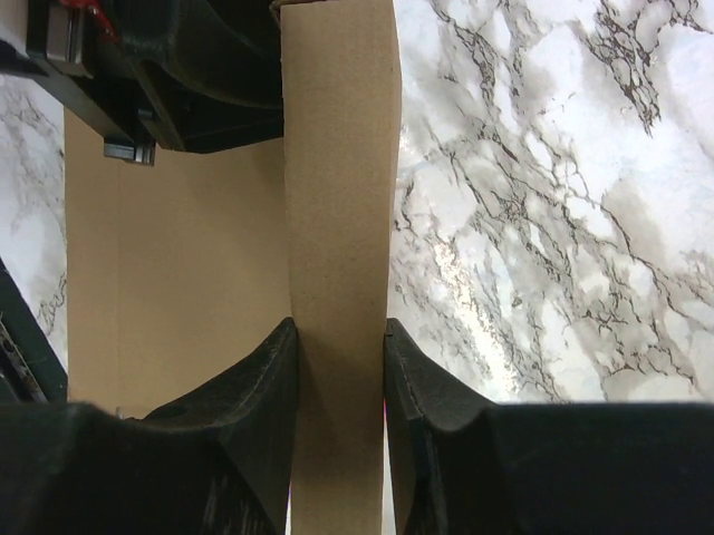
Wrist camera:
Check which of the spot at pixel (360,508) and the spot at pixel (656,212) is farther from the camera.
the spot at pixel (656,212)
Work out whether the spot at pixel (337,198) or the spot at pixel (649,83) is the more distant one.
the spot at pixel (649,83)
In terms of distance from the camera, does the spot at pixel (195,297) exceed the spot at pixel (312,157)? True or false?
true
I'd like to know the distance between the spot at pixel (649,83) and the spot at pixel (360,508). Round it.
around 10 inches
distance the spot at pixel (337,198) and the spot at pixel (656,212)
Round it.
around 8 inches
i need the depth for the spot at pixel (425,254)
Round it.
around 10 inches
